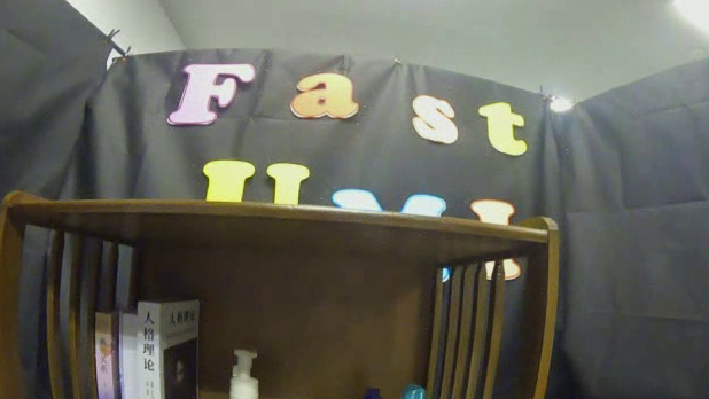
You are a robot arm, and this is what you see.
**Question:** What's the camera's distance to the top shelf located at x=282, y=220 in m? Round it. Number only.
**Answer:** 0.31

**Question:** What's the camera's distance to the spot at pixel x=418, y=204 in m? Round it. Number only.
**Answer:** 1.19

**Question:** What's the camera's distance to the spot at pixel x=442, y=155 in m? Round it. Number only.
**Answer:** 1.28

